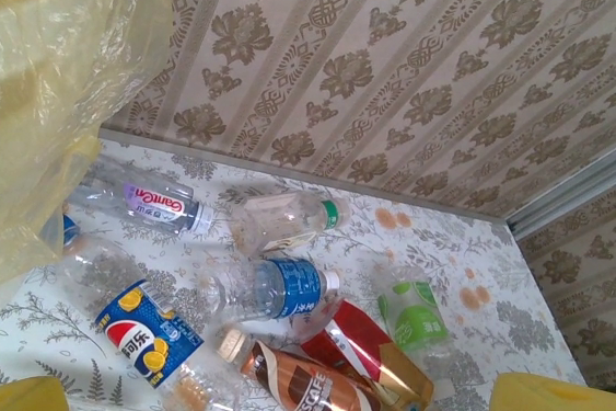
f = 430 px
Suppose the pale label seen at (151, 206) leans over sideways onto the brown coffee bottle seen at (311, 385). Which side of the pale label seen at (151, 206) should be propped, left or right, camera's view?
right
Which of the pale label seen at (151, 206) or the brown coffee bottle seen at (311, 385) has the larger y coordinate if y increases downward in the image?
the brown coffee bottle
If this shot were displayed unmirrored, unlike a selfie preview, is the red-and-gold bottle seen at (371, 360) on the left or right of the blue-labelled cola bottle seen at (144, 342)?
right
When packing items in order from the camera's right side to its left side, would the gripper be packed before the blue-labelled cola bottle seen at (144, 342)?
yes
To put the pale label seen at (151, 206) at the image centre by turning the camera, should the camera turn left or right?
left
